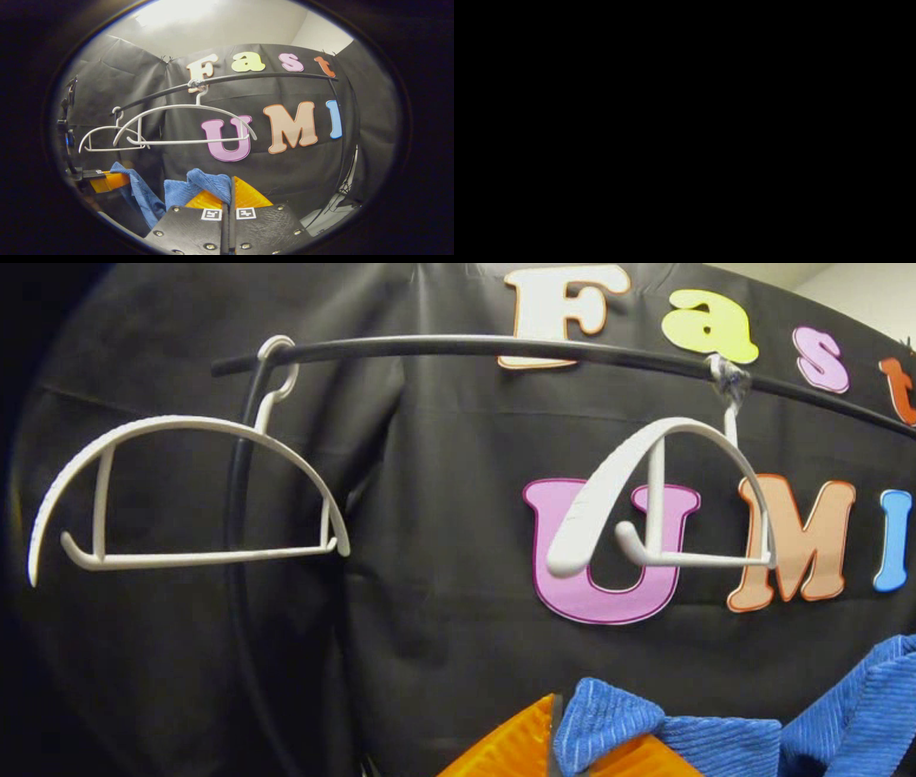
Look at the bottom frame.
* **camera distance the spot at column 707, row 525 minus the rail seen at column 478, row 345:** 31 cm
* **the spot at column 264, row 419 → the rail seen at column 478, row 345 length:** 17 cm
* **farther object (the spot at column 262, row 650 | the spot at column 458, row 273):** The spot at column 458, row 273
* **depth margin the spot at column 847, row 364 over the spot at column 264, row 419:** 21 cm
